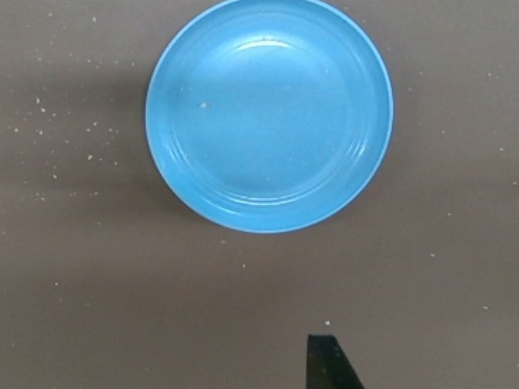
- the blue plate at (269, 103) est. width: 19.8 centimetres
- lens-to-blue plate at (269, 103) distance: 45.7 centimetres
